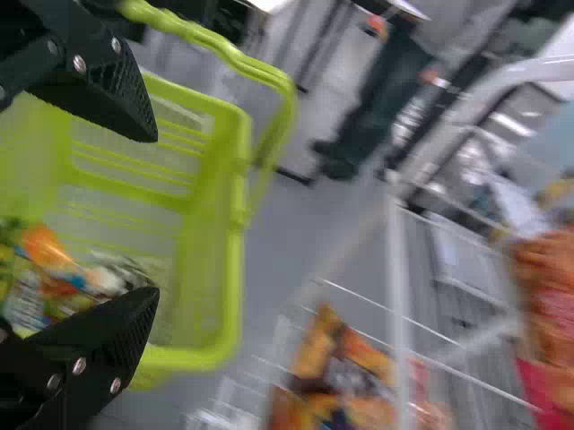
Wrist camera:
depth of the point at (522, 271)
(Unit: inches) Return JSON.
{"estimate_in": 13.8}
depth of the point at (124, 92)
(Unit: inches) Return JSON.
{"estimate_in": 4.8}
depth of the point at (525, 300)
(Unit: inches) Return JSON.
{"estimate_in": 13.0}
What's the as-the-crow-flies distance from the point at (525, 300) to the point at (522, 271), in inches? Return JSON.
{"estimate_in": 1.3}
